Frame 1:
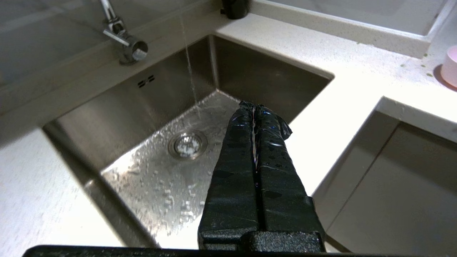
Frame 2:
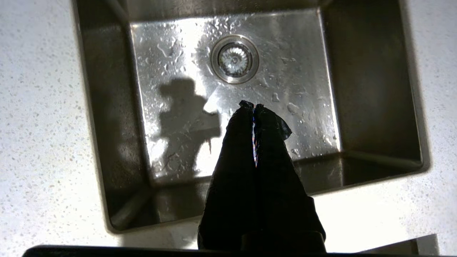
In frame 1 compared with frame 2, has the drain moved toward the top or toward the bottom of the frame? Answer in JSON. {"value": "toward the bottom"}
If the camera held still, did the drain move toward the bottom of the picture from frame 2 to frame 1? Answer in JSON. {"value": "yes"}
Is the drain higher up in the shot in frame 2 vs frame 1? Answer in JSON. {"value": "yes"}
